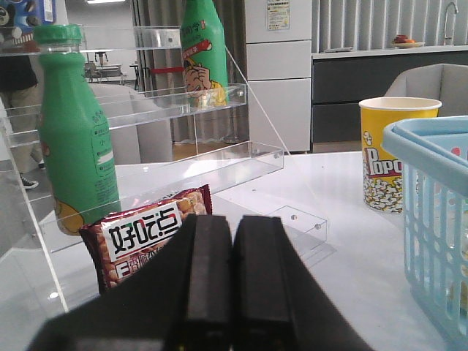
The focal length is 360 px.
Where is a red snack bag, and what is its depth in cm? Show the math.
Pixel: (121, 241)
Endpoints: (93, 259), (211, 205)
Apparent span = √((211 − 93)² + (259 − 205)²) = 130 px
Real span ≈ 13.4 cm
Distance = focal length × real span / apparent span = 360 × 13.4 / 130 = 37.1 cm
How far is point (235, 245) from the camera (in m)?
0.101
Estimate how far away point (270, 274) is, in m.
0.082
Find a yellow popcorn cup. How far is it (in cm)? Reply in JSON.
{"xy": [379, 111], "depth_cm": 54.6}
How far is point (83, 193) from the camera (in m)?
0.358
